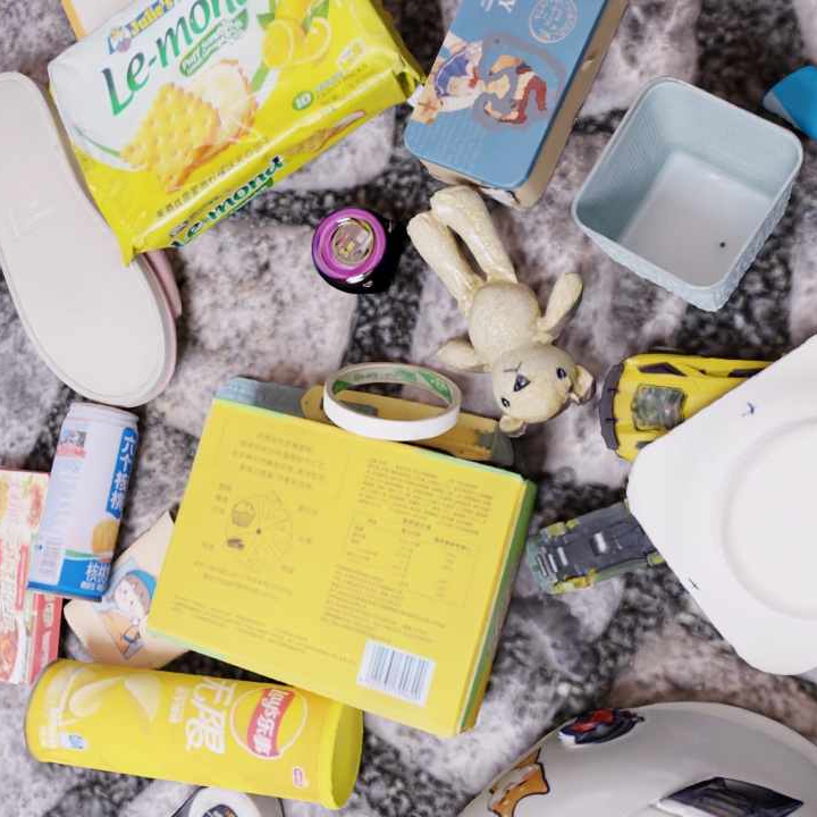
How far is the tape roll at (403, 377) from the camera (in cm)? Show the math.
Edge pixels: (323, 392), (460, 409)
Real size ≈ 8.6 cm
Apparent size = √((460 - 323)² + (409 - 392)²) = 138 px
Focal length ≈ 1040 px
Depth = focal length · real size / apparent size = 1040 · 8.6 / 138 = 64.8 cm
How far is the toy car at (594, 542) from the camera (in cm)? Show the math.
Edge pixels: (529, 567), (644, 531)
Real size ≈ 7.2 cm
Apparent size = √((644 - 529)² + (567 - 531)²) = 121 px
Depth = focal length · real size / apparent size = 1040 · 7.2 / 121 = 61.9 cm
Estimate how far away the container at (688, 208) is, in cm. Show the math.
Edge pixels: (741, 108), (638, 276)
Real size ≈ 11.0 cm
Apparent size = √((741 - 638)² + (276 - 108)²) = 197 px
Depth = focal length · real size / apparent size = 1040 · 11.0 / 197 = 58.1 cm
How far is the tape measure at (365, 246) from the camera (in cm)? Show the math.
Edge pixels: (311, 250), (404, 250)
Real size ≈ 6.1 cm
Apparent size = 404 - 311 = 93 px
Depth = focal length · real size / apparent size = 1040 · 6.1 / 93 = 68.2 cm
